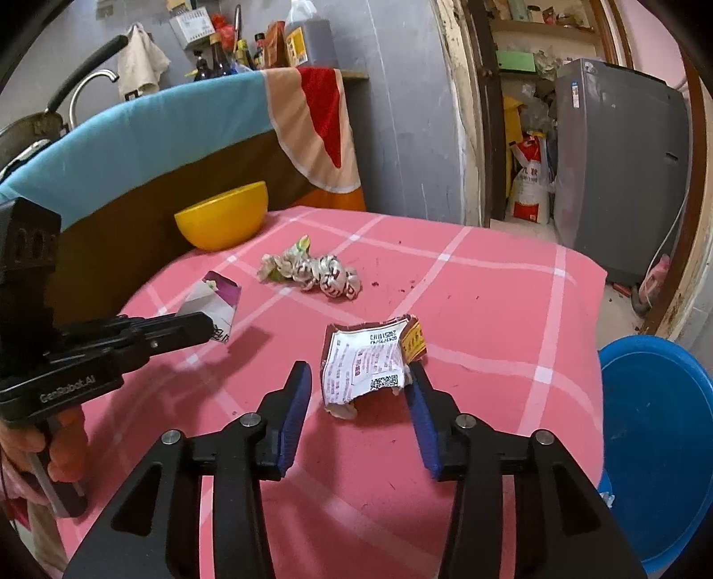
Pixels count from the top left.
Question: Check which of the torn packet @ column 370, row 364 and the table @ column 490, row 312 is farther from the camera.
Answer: the table

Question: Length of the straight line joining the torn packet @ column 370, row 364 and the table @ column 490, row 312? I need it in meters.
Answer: 0.10 meters

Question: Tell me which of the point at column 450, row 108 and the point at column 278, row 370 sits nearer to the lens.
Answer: the point at column 278, row 370

